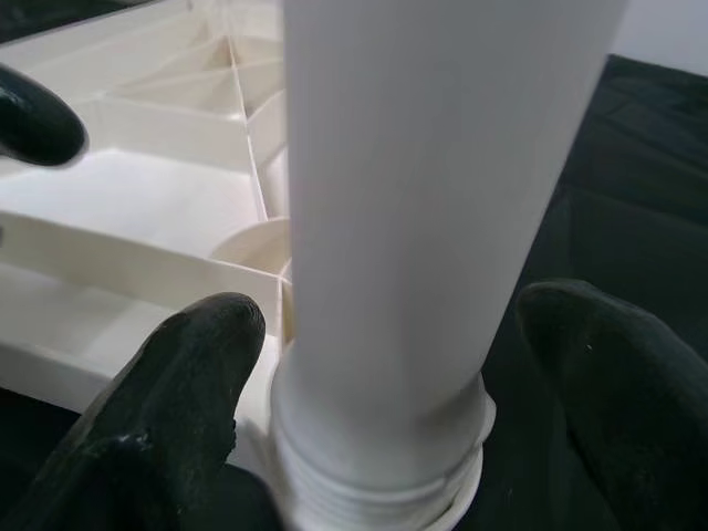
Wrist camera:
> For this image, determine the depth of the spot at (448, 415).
about 0.095 meters
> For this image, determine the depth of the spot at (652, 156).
about 0.360 meters
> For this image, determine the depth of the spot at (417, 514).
about 0.104 meters
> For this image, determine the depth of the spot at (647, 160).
about 0.353 meters
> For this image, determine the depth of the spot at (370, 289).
about 0.068 meters
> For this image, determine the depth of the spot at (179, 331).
about 0.074 meters
